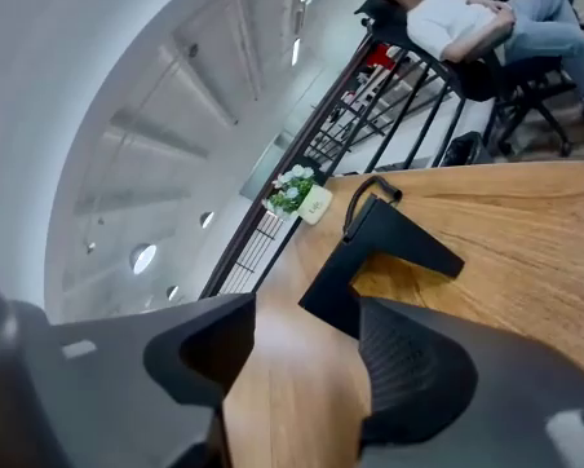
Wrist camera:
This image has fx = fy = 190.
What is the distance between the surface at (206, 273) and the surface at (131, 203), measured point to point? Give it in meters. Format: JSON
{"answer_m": 2.85}
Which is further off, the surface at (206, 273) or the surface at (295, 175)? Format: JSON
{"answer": "surface at (206, 273)"}
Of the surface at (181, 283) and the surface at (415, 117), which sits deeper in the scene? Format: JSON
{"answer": "surface at (181, 283)"}
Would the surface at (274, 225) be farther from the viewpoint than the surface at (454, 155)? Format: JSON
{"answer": true}
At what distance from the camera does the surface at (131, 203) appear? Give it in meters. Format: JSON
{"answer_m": 3.45}
